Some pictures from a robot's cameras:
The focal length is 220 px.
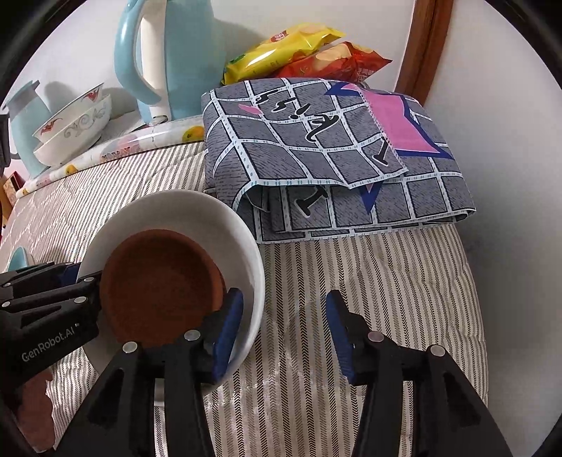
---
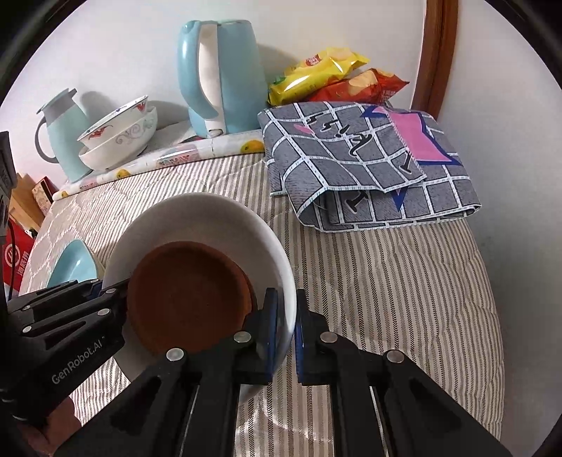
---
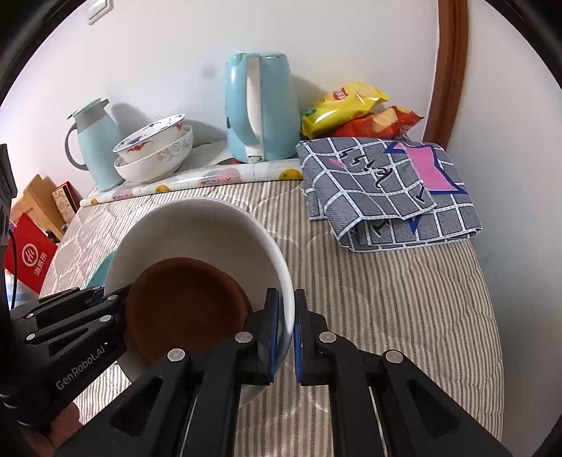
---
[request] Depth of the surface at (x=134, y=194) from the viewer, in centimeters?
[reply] 37.1 cm
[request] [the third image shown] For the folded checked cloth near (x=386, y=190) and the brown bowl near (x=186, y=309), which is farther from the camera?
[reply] the folded checked cloth
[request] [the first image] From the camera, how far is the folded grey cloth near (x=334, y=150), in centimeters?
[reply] 18.0 cm
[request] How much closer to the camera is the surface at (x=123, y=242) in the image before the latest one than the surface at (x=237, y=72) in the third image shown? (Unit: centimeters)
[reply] 11.2 cm
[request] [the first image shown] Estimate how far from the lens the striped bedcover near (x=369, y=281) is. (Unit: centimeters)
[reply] 16.0 cm
